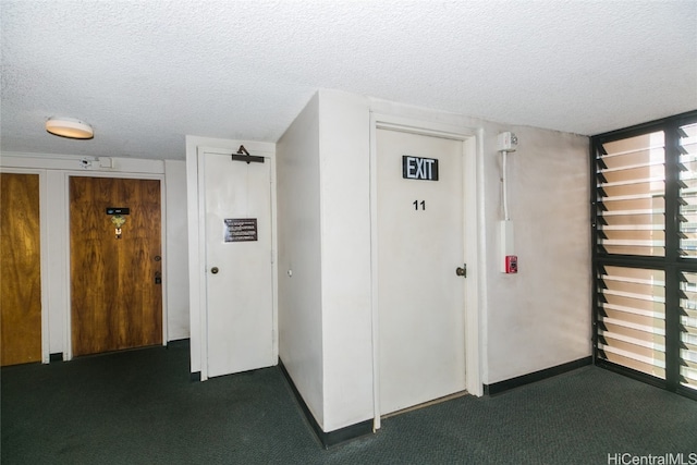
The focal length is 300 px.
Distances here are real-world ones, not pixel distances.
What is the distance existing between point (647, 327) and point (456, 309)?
72.5 inches

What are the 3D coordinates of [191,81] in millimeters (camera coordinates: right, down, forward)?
(-965, -929, 1855)

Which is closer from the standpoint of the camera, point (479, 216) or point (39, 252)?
point (479, 216)

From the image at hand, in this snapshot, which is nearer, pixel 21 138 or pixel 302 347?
pixel 302 347

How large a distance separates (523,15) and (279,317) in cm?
310

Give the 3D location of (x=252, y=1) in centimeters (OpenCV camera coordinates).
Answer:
(-39, -92, 121)

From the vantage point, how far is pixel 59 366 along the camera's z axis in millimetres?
3416

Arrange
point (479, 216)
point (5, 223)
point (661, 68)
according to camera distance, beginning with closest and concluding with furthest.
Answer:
1. point (661, 68)
2. point (479, 216)
3. point (5, 223)

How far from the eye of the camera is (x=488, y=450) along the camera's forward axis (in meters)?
1.96

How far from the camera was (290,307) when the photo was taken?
2820 mm

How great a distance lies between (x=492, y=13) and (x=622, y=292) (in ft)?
10.2

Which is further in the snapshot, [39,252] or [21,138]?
[39,252]

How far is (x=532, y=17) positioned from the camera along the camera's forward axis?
1.35m

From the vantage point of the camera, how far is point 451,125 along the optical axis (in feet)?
8.16

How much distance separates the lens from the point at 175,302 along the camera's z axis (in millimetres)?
4008

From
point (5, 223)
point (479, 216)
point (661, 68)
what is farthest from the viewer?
point (5, 223)

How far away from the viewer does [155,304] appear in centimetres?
395

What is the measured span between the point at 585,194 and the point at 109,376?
17.4ft

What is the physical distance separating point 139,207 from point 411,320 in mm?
3661

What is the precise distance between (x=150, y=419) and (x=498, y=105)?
3.64 metres

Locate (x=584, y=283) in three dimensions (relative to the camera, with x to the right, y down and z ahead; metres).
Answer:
(2.45, 0.53, 3.15)

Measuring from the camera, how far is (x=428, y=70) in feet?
5.84

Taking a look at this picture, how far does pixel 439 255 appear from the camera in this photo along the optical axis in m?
2.56
